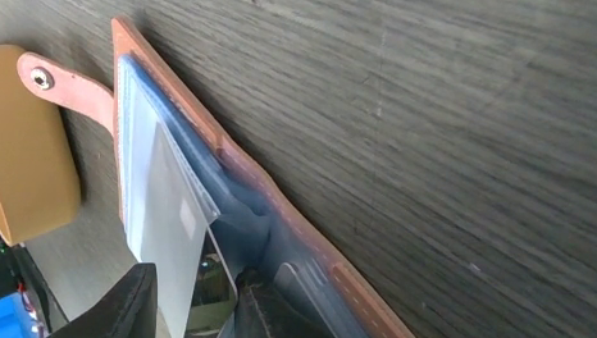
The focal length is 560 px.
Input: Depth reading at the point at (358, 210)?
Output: about 11.4 cm
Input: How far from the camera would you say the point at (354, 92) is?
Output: about 10.4 cm
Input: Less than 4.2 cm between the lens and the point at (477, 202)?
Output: nope
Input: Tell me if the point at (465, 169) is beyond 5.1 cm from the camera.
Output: yep
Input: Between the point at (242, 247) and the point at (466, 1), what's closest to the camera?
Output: the point at (466, 1)
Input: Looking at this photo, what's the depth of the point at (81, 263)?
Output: about 34.9 cm
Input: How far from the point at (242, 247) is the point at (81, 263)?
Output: about 25.4 cm
